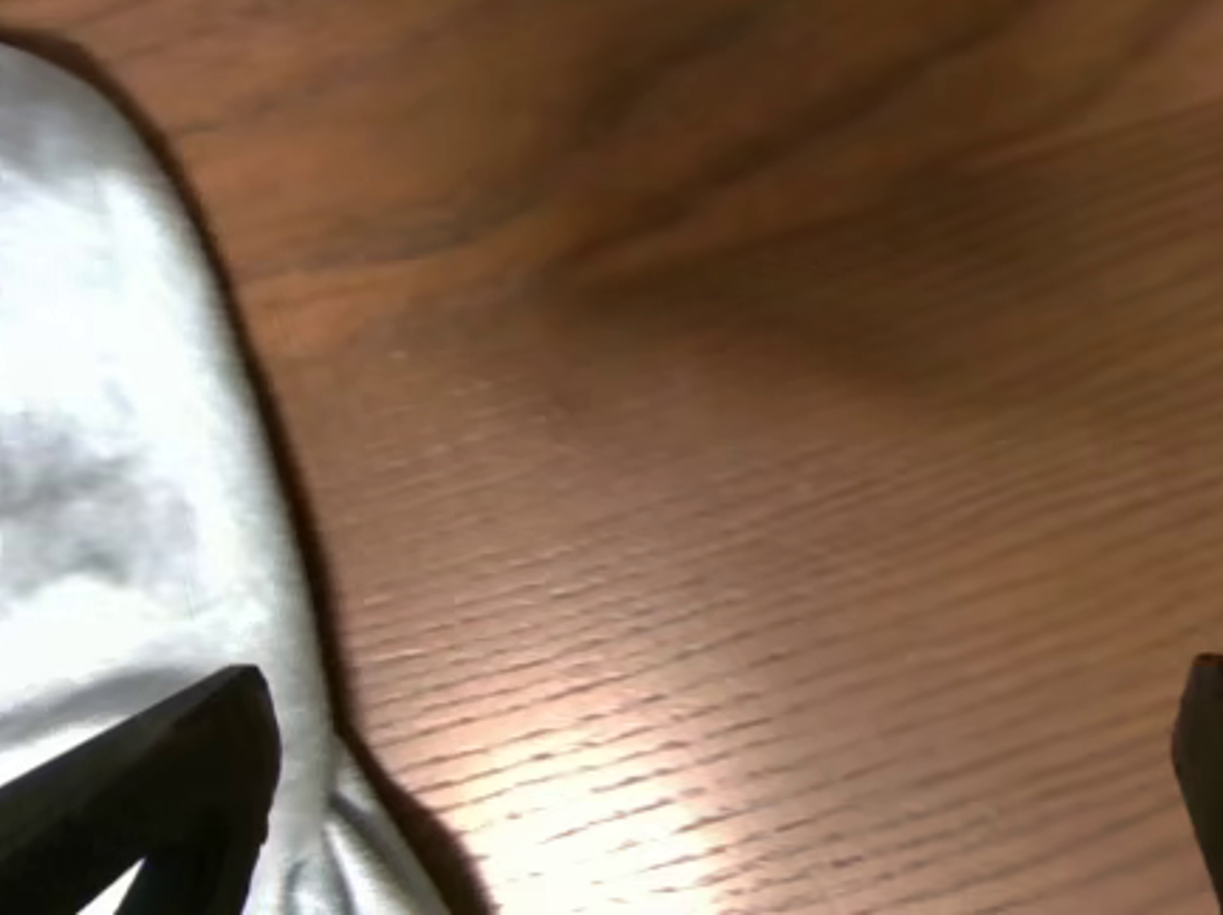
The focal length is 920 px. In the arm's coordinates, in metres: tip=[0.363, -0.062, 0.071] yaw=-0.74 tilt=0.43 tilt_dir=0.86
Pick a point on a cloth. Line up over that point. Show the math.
Cloth: pixel (63, 563)
Going straight down, the gripper lands at: (724, 585)
Gap right in the picture ≈ -0.129 m
Gap up in the picture ≈ 0.004 m
Picture right, in the arm's axes = (cos(yaw), sin(yaw)) = (cos(-0.74), sin(-0.74)) = (0.738, -0.674)
Picture up, in the arm's axes = (-sin(yaw), cos(yaw)) = (0.674, 0.738)
Move = gap right · picture right + gap up · picture up = -0.129 · (0.738, -0.674) + 0.004 · (0.674, 0.738) = (-0.093, 0.090) m
Goal = tip + move = (0.363, -0.062) + (-0.093, 0.090) = (0.270, 0.028) m
Distance to move = √((-0.093)² + 0.090²) = 0.129 m
Lined up already (within 0.02 m)? 0.129 ≥ 0.02, so no
